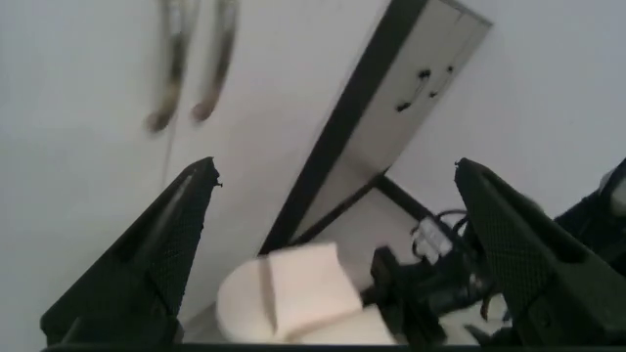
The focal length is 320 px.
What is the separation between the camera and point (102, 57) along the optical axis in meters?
0.173

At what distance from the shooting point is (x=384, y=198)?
137.7 centimetres

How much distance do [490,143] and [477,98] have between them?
0.188 metres

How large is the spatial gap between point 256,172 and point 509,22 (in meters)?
0.963

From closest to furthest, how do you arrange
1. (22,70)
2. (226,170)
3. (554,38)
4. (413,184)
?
(22,70) → (226,170) → (554,38) → (413,184)

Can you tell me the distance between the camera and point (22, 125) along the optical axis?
0.157 metres

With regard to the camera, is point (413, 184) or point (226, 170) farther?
point (413, 184)

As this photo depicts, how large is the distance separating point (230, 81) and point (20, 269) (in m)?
0.191

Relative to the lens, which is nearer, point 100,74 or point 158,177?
point 100,74

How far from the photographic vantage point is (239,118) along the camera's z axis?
0.301 meters

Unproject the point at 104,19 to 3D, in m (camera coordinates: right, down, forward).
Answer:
(-0.108, -0.084, 0.164)

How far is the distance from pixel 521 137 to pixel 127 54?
4.039ft

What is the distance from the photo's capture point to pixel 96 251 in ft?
0.779

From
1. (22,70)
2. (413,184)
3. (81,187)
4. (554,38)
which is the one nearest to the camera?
(22,70)

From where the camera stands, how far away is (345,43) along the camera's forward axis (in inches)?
15.89

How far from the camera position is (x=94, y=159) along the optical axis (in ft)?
0.652

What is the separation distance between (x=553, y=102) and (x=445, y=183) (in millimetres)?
429

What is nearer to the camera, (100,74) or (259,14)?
(100,74)

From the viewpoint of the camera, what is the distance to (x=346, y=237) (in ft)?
3.802

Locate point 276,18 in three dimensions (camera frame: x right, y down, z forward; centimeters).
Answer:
(-3.0, -14.2, 27.7)

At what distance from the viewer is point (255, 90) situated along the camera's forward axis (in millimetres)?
300

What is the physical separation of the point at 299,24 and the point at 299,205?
41.1 centimetres

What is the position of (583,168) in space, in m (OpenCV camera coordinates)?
(0.864, -0.039, 0.996)
